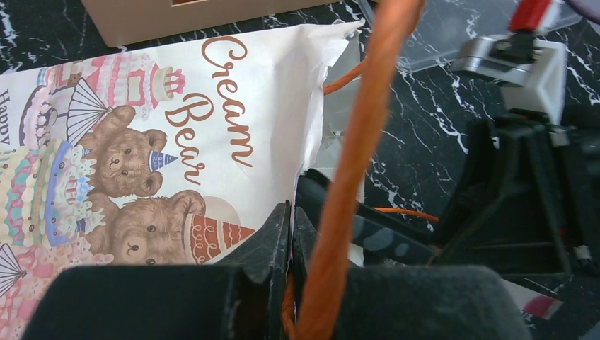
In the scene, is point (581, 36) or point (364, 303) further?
point (581, 36)

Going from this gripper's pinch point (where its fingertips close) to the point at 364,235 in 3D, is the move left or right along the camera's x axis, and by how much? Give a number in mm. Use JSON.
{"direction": "right", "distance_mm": 55}

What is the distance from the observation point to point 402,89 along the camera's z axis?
1.348 ft

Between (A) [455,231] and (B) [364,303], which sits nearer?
(B) [364,303]

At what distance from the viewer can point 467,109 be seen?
42.1cm

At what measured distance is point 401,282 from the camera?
0.109 feet

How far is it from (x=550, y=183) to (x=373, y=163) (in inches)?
7.79

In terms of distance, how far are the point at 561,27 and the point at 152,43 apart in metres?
0.646

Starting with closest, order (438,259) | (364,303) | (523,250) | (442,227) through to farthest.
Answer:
(364,303) < (523,250) < (438,259) < (442,227)

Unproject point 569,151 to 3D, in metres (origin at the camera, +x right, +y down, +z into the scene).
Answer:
(0.159, -0.012, 0.174)

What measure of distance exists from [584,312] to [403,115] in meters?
0.314

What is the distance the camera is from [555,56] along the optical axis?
18.0cm

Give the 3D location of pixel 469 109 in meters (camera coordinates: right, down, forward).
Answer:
(0.244, -0.089, 0.422)

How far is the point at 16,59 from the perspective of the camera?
32.8 centimetres

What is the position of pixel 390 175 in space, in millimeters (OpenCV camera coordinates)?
(115, 3, 368)

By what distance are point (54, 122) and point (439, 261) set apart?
37.4cm

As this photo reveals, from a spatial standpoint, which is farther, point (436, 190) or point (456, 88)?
point (456, 88)

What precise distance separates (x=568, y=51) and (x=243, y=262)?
0.662m

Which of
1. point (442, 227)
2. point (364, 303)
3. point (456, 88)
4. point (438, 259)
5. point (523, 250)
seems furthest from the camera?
point (456, 88)

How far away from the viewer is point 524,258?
20.3cm

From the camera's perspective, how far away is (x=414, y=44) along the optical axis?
1.444ft

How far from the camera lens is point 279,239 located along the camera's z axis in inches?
3.87

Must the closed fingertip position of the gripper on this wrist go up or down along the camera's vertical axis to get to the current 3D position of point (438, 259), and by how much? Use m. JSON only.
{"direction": "down", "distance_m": 0.046}

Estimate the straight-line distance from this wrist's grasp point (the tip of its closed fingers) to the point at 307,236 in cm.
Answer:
5.0

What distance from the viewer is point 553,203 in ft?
0.609

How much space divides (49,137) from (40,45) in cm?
12.4

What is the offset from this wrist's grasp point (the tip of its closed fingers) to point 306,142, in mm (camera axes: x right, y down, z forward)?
(8, -34, 6)
